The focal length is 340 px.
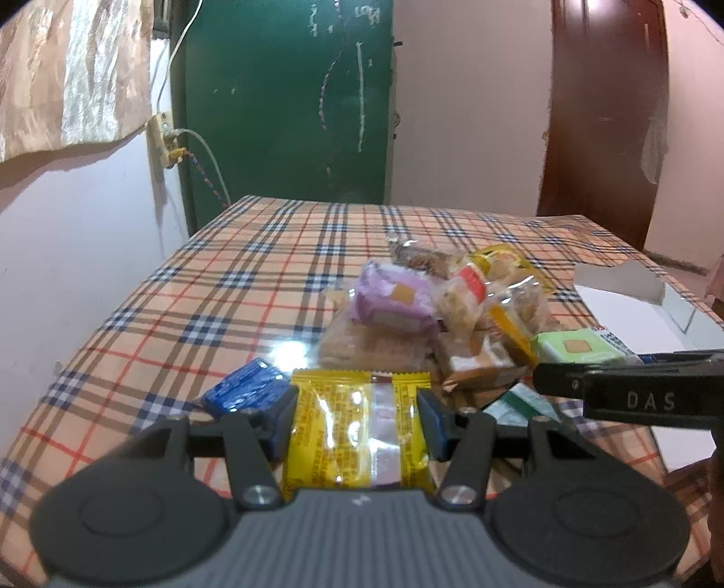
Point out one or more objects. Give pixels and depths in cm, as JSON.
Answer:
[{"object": "plaid table", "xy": [226, 280], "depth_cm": 34.4}, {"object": "blue packet", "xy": [244, 389], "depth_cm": 18.5}, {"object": "yellow snack packet", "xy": [353, 429], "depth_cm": 12.3}]

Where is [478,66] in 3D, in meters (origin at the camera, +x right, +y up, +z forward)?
(0.549, 1.175, 1.189)

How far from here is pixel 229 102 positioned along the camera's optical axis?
0.711 meters

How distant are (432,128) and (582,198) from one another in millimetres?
936

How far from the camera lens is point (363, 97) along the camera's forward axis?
2.296 ft

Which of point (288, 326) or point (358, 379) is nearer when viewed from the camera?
point (358, 379)

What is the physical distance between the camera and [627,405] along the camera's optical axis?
3.47 inches

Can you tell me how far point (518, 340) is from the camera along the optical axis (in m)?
0.217

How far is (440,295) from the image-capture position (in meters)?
0.243

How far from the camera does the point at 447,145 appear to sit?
1435 millimetres

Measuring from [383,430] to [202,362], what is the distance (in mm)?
170

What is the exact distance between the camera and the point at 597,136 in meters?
1.296

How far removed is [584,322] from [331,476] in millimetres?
326

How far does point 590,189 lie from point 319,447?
2.024 m

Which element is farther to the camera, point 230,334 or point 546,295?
point 546,295

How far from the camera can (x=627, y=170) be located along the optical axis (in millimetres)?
1363

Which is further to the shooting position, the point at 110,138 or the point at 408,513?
the point at 110,138

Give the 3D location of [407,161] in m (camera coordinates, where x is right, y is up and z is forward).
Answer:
(0.223, 0.745, 1.488)
